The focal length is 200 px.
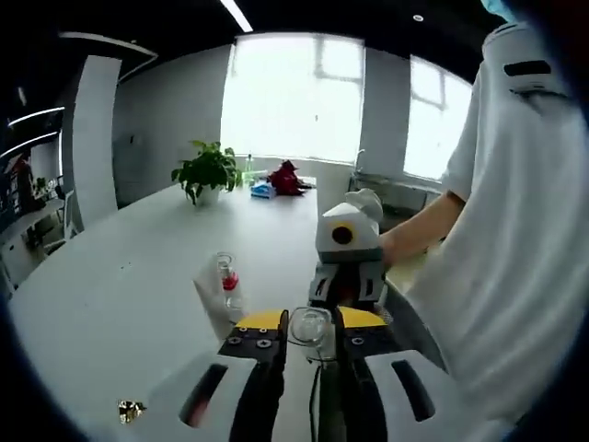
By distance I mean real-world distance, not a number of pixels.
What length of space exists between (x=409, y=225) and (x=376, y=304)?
189mm

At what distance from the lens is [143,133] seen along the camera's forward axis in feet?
6.83

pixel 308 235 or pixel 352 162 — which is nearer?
pixel 308 235

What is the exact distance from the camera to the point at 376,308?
7.06 inches

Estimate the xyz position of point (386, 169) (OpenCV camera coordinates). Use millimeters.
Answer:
(1155, -666, 2305)

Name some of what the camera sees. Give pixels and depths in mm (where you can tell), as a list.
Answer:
- white shirt (516, 230)
- cap (311, 330): 121 mm
- potted plant (207, 170): 896 mm

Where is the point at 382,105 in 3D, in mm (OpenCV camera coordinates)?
(1061, -1461, 1990)

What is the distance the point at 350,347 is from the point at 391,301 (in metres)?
0.25

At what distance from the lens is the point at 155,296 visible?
0.37 meters

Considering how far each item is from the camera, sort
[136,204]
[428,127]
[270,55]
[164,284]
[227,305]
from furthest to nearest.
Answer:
[428,127]
[270,55]
[136,204]
[164,284]
[227,305]

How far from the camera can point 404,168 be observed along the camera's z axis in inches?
90.38

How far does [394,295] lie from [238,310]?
244 mm

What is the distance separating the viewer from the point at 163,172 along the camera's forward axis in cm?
235.6

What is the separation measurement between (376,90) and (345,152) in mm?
959

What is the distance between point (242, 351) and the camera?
0.07m

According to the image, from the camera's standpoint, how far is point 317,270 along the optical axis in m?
0.25

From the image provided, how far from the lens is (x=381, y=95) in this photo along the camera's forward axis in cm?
193.5
